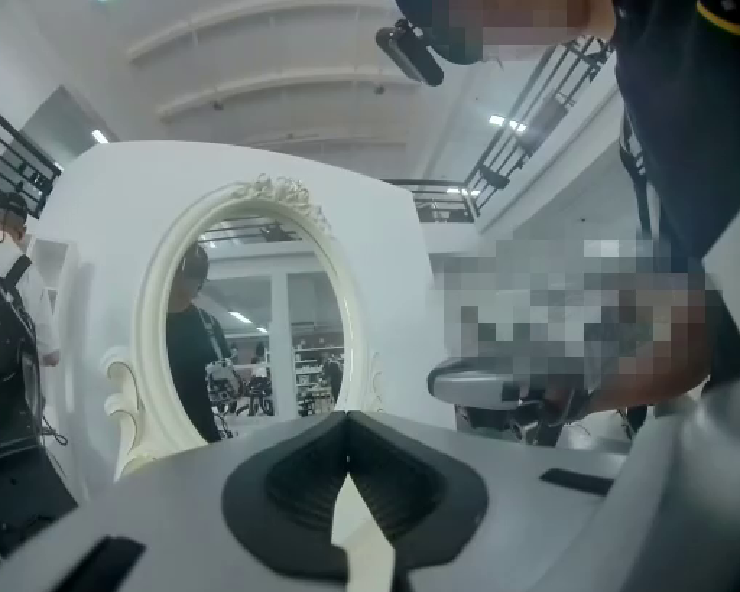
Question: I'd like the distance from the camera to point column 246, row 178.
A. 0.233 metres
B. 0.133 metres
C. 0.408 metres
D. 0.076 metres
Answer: C

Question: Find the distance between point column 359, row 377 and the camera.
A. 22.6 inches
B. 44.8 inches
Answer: A

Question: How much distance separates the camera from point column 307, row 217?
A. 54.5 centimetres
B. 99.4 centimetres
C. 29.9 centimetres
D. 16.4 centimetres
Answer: A

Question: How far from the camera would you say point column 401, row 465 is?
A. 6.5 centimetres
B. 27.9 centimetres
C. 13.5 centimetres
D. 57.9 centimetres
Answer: A

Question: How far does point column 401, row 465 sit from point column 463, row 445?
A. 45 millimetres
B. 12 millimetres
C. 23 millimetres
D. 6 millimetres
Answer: C

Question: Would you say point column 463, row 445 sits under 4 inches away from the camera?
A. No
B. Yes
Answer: B

